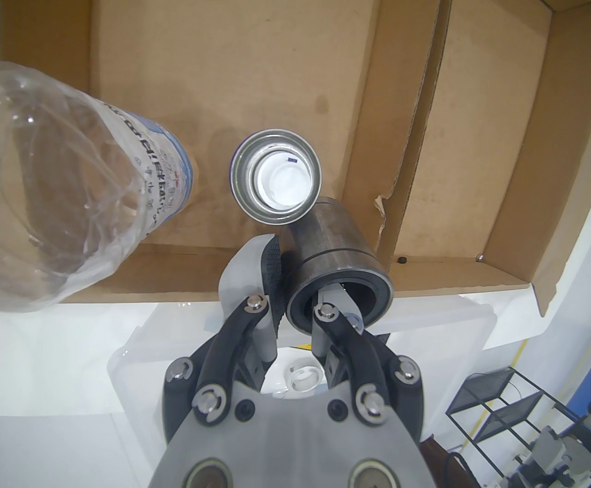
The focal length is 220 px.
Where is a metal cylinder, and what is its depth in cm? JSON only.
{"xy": [325, 248], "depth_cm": 11.1}
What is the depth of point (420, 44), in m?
0.128
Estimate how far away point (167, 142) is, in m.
0.114
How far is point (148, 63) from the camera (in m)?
0.142
